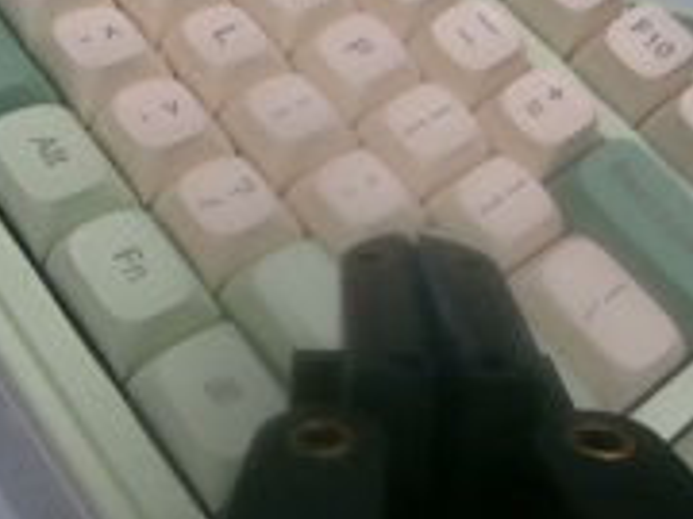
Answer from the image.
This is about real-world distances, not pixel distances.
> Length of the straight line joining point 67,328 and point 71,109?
~3.9 cm
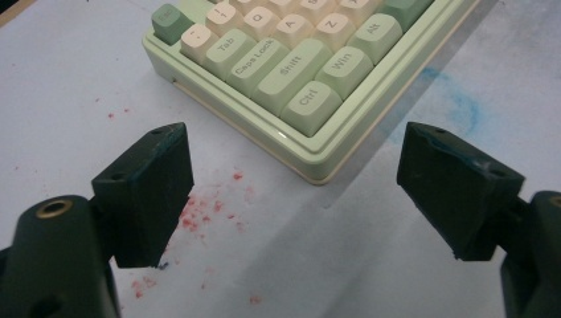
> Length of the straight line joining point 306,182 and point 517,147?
~9.1 cm
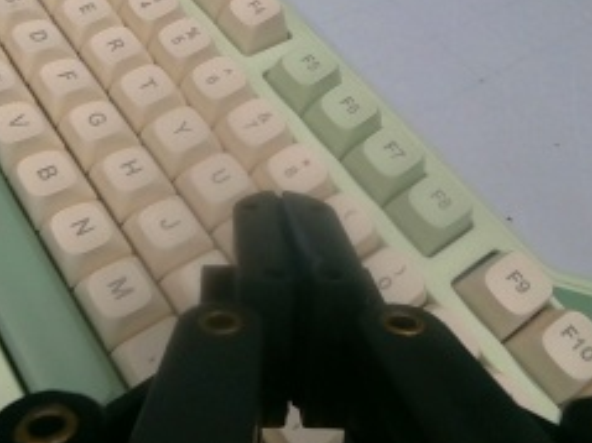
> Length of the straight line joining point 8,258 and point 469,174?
~16.5 cm
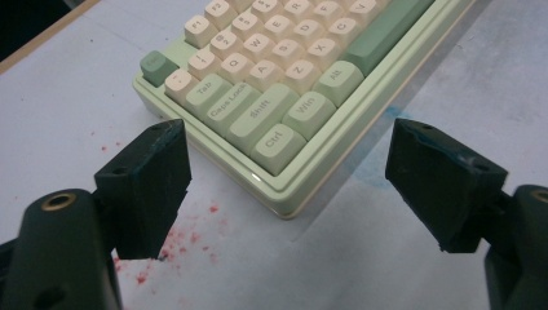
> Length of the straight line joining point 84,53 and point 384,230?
~32.6 cm
